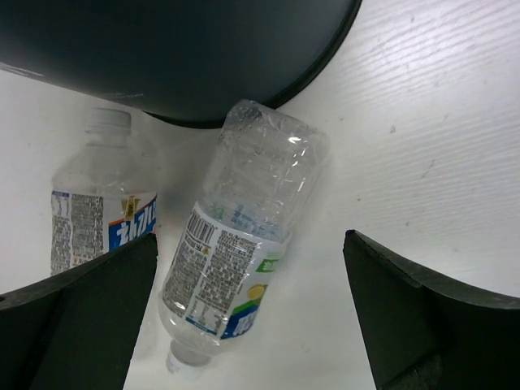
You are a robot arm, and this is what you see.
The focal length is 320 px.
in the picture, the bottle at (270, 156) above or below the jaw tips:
Above
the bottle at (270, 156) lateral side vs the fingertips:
Right
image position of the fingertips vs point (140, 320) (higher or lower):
Higher
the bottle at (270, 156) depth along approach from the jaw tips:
0.049 meters
